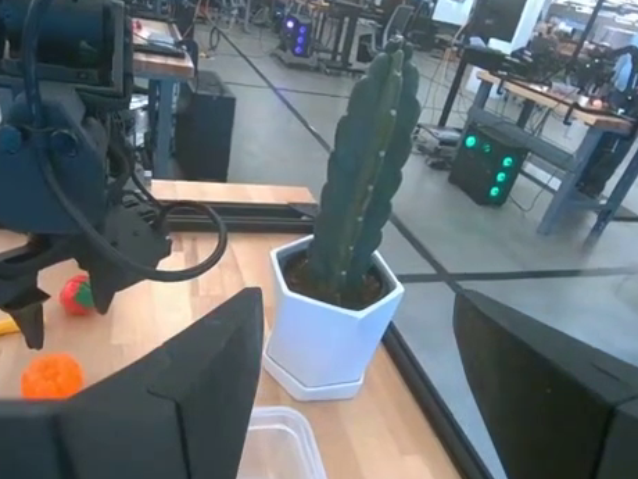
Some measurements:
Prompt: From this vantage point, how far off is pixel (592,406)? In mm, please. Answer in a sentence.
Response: The camera is separated from pixel (592,406) by 62 millimeters.

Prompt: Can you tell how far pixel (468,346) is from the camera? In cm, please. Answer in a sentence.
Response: Seen from the camera, pixel (468,346) lies at a depth of 9.7 centimeters.

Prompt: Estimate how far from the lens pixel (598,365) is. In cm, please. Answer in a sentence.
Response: From the lens, pixel (598,365) is about 6.9 centimeters away.

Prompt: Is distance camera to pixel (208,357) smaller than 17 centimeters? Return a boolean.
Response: true

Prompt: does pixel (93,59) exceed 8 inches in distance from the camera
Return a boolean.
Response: true

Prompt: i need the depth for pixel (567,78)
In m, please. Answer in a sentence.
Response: Along the camera's viewing axis, pixel (567,78) is 3.384 meters out.

